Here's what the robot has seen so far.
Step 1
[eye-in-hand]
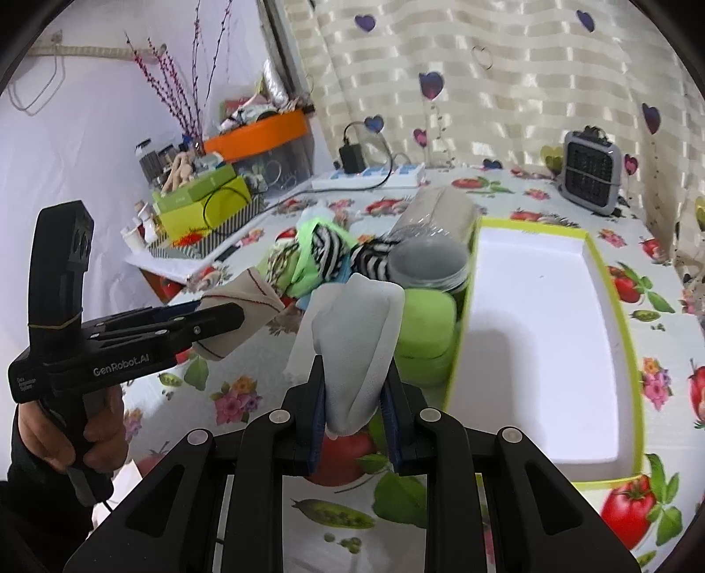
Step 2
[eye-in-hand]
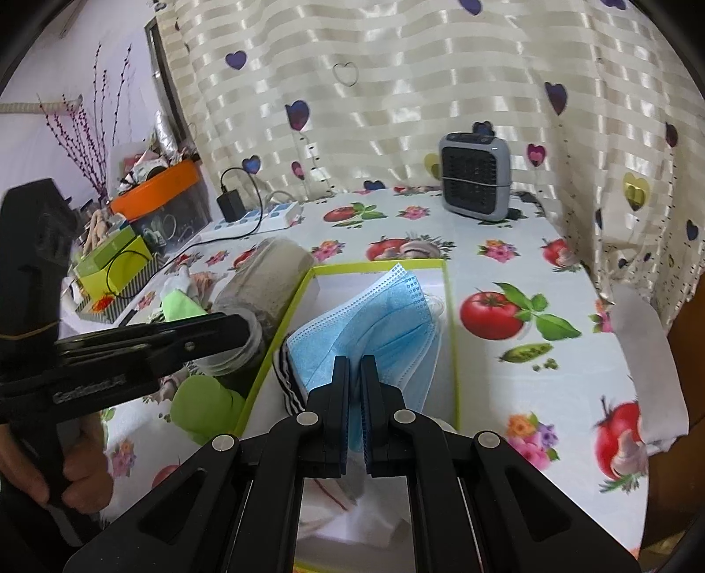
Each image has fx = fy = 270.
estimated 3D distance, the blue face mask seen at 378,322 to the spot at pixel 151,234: 75.5 cm.
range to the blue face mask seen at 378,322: 13.2 cm.
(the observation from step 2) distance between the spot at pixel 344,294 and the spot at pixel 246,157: 46.8 cm.
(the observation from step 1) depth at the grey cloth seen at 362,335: 12.0 cm.
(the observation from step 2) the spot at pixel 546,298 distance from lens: 23.4 cm.
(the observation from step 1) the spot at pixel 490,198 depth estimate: 40.5 cm.
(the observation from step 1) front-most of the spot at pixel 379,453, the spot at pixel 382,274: The spot at pixel 379,453.
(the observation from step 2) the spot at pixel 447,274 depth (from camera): 25.4 cm.
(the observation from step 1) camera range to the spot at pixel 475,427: 15.8 cm.
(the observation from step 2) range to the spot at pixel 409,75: 36.5 cm.
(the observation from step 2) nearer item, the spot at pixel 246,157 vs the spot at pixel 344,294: The spot at pixel 344,294.
